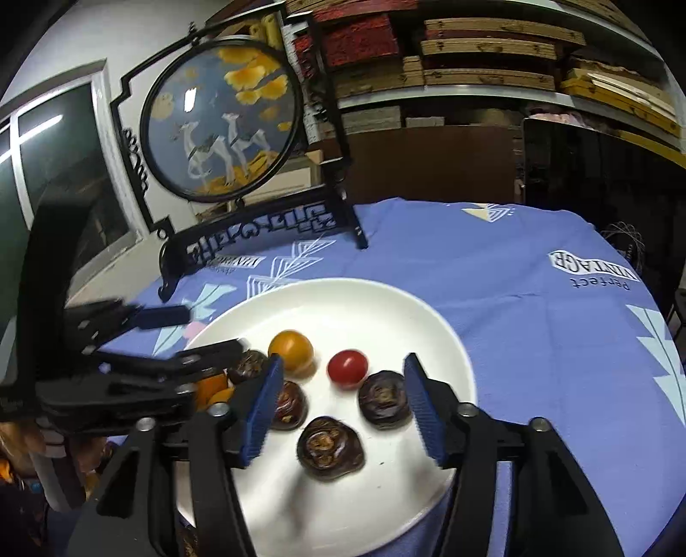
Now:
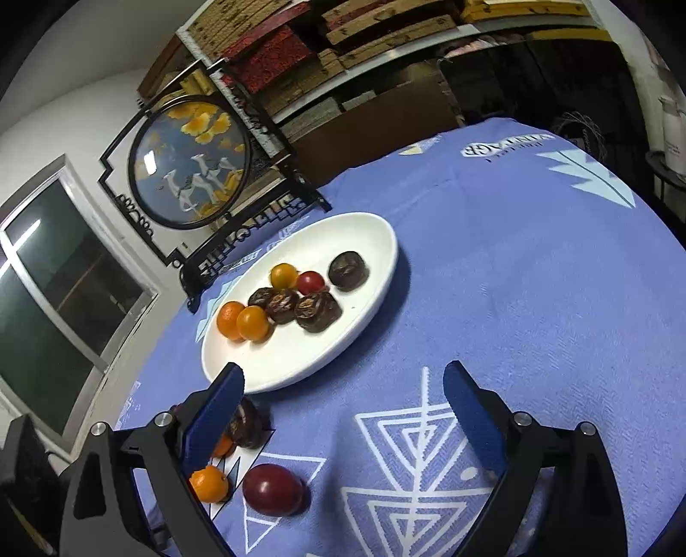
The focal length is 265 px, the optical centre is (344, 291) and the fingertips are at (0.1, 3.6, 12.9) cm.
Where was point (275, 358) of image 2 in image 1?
[257, 491]
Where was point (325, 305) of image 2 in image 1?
[348, 459]
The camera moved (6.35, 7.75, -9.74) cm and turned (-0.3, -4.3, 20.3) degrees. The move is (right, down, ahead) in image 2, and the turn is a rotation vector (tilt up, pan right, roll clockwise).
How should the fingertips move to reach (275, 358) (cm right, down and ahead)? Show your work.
Match in image 1: (257, 491)
Lens distortion: too large to triangulate
Depth by eye ≈ 24.4 cm
Right of the camera ≈ -6.7 cm
Down from the camera ≈ 6.4 cm
From the fingertips = (right, down, depth) - fingertips = (-6.7, 6.4, 24.4) - (0.1, 3.6, 12.9) = (-6.8, 2.8, 11.5) cm
Between the fingers? no
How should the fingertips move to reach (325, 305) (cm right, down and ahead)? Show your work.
Match in image 1: (348, 459)
Lens distortion: too large to triangulate
Depth by eye ≈ 23.0 cm
Right of the camera = (x - centre x) * depth / focal length = (325 - 344) * 23.0 / 265 = -1.6 cm
Down from the camera = (y - centre y) * depth / focal length = (305 - 291) * 23.0 / 265 = 1.2 cm
From the fingertips = (right, down, depth) - fingertips = (-1.6, 1.2, 23.0) - (0.1, 3.6, 12.9) = (-1.7, -2.4, 10.1) cm
Between the fingers? no
